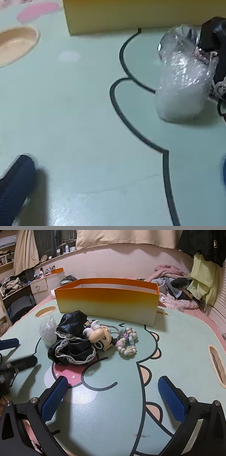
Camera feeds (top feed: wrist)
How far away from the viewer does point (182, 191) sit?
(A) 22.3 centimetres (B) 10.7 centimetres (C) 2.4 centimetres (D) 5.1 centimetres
B
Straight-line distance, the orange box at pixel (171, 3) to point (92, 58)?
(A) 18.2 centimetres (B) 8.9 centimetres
B
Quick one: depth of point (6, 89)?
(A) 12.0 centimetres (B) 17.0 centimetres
B
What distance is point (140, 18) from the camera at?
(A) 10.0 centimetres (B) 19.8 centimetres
B
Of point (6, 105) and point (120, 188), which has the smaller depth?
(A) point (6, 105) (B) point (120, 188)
B
